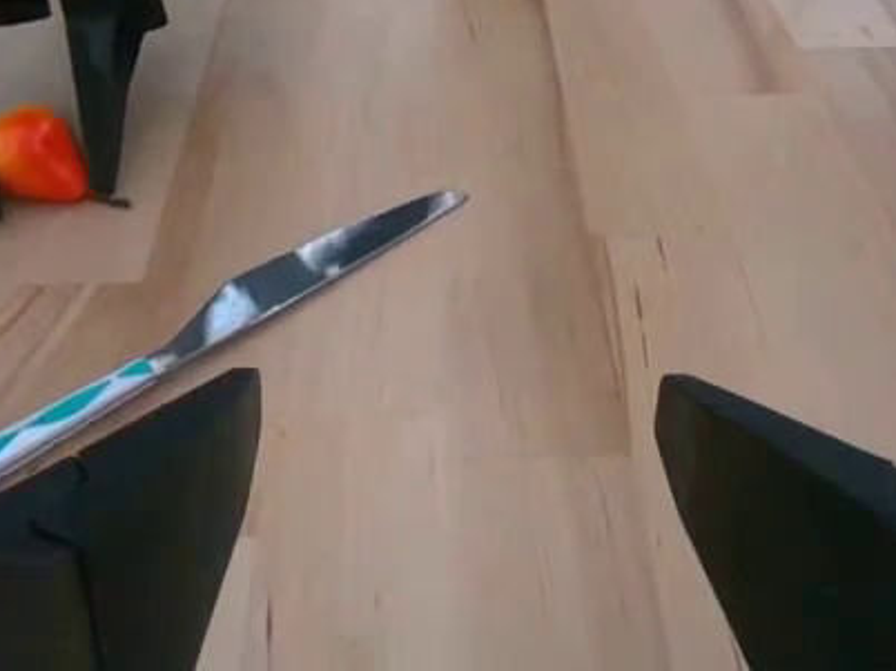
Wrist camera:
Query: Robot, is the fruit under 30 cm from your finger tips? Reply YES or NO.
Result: YES
